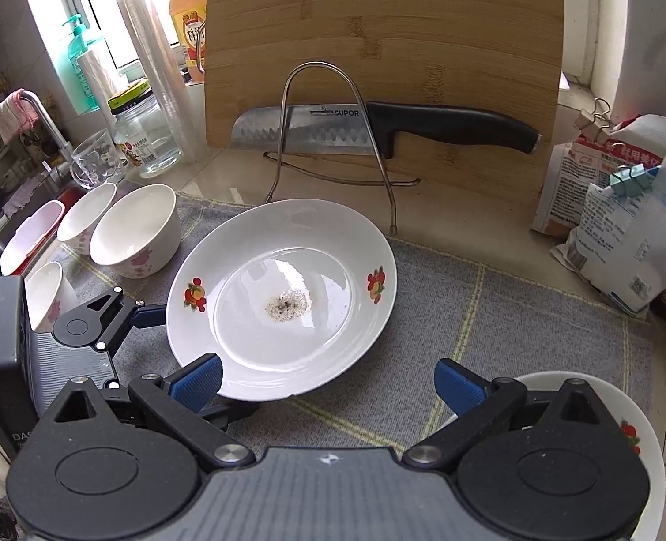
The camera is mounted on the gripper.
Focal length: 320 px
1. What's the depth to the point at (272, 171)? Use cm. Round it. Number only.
38
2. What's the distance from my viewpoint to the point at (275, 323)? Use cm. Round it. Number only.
24
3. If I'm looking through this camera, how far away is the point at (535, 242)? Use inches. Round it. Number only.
10
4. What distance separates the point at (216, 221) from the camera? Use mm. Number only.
339
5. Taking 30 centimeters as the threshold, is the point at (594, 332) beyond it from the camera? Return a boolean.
False
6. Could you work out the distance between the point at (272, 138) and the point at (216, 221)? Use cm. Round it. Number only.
11
